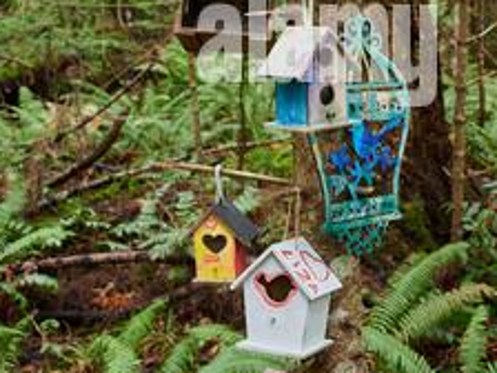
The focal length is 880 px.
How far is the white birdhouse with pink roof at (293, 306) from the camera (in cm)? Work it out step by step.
Endpoints: (296, 237), (296, 361)
Real size ≈ 32.3 cm
Size in the image = 361 - 237 = 124 px
Depth = focal length * real size / size in the image = 880 * 32.3 / 124 = 229.2 cm
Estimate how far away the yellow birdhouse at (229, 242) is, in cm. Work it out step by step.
Endpoints: (223, 198), (223, 285)
Real size ≈ 24.7 cm
Size in the image = 285 - 198 = 87 px
Depth = focal length * real size / size in the image = 880 * 24.7 / 87 = 249.8 cm
